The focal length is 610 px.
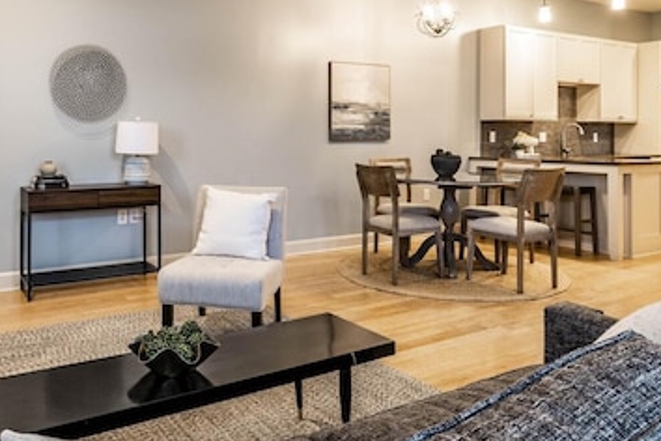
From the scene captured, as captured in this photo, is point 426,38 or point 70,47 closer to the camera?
point 70,47

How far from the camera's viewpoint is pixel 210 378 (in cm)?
196

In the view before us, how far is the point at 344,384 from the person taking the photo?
91.8 inches

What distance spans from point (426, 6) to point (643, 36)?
497 centimetres

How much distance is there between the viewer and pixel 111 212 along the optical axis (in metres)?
4.65

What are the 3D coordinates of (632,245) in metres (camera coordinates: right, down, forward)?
(2.75, 0.20, 5.84)

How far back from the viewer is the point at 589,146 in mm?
7923

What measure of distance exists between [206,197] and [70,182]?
150 cm

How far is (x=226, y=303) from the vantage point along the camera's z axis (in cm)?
310

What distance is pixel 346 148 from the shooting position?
19.5 ft

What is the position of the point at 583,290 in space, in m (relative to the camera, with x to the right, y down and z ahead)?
(1.84, 0.49, 4.67)

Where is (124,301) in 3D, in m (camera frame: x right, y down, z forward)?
(-1.39, 0.53, 4.09)

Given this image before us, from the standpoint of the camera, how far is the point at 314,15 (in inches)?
220

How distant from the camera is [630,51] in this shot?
7500 millimetres

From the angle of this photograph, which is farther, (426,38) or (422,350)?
(426,38)

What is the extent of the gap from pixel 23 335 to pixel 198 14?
2872mm

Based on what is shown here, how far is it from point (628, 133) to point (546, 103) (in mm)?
1753

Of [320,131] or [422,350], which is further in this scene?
[320,131]

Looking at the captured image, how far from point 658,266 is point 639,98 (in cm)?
304

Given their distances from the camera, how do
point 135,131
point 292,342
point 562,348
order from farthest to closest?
point 135,131
point 292,342
point 562,348

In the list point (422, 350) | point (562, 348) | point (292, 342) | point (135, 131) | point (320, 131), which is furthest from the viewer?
point (320, 131)

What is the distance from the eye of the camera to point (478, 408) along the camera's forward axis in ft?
2.21

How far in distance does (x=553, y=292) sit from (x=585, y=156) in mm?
3961
